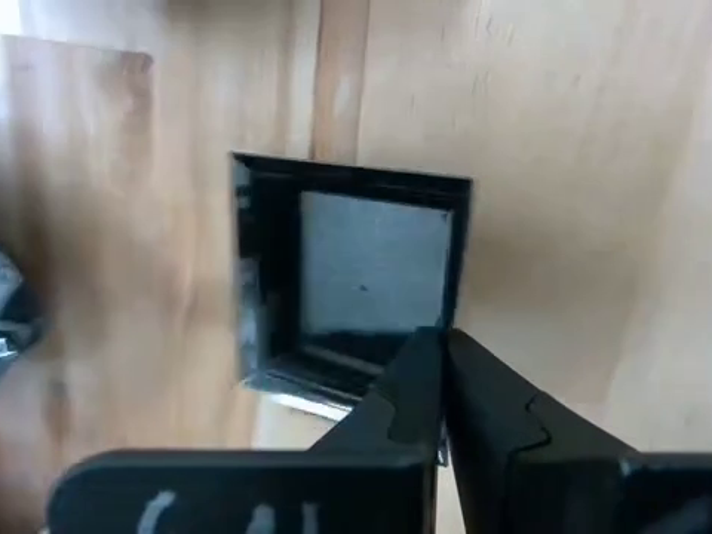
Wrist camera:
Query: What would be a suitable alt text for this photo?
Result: A black gripper reaches over a glossy black square dish on a wooden surface.
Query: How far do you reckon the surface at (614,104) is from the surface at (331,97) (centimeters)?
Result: 7.0
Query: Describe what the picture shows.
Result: Seen from above, a shiny black square dish sits on a light wooden surface, with dark gripper fingers at the bottom of the view and part of a dark, shiny object at the left edge.
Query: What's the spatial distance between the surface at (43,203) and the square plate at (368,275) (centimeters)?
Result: 10.0
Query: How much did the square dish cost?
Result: The photo gives no price, so I can't tell what it cost.
